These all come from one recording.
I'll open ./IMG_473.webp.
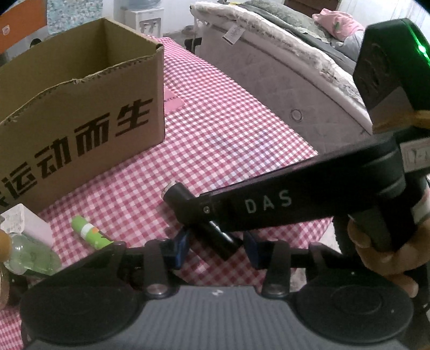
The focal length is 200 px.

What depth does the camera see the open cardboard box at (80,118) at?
It's 4.8 in away.
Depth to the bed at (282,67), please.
18.2 in, roughly.
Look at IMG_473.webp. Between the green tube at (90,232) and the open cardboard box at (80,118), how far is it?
Somewhere around 3.7 in.
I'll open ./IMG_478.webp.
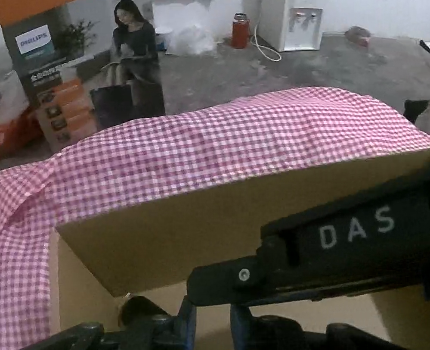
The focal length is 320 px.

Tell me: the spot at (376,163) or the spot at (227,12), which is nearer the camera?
The nearer one is the spot at (376,163).
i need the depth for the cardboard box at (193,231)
That's 8.8 in.
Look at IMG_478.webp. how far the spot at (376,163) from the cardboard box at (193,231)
Roughly 5.9 in in a straight line.
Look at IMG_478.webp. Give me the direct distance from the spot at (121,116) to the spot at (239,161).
Roughly 33.8 in.
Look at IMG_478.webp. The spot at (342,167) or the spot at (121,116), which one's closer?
The spot at (342,167), I think.
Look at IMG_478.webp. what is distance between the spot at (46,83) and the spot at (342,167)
About 37.7 in apart.
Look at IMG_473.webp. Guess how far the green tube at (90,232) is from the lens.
Roughly 5.6 in.
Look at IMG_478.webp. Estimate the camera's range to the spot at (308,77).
I'd say 57.7 in.
